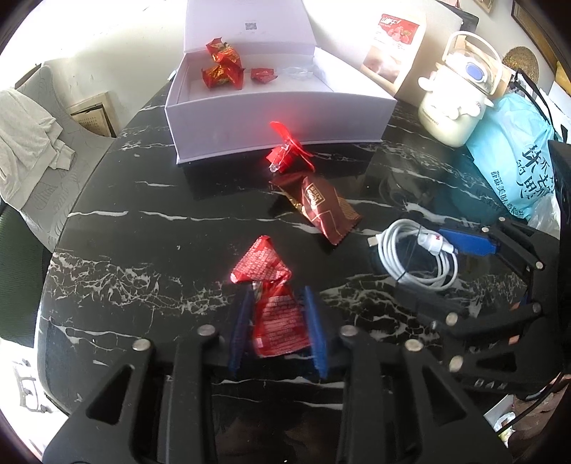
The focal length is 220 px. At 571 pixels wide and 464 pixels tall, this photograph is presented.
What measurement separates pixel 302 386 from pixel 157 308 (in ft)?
0.329

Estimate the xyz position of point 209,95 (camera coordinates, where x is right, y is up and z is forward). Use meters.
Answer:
(-0.093, 0.183, 0.248)

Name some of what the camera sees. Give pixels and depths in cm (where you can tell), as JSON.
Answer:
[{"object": "cable", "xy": [414, 256]}, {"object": "open white box", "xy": [278, 121], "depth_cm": 17.4}, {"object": "brown packet", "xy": [319, 209], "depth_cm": 14.6}, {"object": "paper pouch", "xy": [392, 61], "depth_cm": 20.7}, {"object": "red packet", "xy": [276, 321], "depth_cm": 10.6}, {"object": "cream kettle", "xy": [456, 104]}]

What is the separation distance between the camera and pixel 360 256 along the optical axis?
14.7 cm

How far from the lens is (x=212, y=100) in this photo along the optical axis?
140mm

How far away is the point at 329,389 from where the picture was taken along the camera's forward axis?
100 mm

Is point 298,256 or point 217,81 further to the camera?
point 217,81

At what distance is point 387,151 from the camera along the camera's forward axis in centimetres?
21.5

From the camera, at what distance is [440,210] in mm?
178

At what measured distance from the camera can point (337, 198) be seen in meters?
0.158

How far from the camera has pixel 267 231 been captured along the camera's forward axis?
152mm

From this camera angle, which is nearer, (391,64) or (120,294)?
(120,294)

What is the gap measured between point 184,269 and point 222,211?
0.167 ft

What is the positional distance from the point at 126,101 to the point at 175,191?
0.761 metres

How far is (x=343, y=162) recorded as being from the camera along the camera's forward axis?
0.196 m

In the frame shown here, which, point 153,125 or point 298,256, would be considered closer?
point 298,256

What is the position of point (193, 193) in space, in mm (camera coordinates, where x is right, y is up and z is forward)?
(-67, 29, 164)

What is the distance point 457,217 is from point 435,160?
3.67 inches
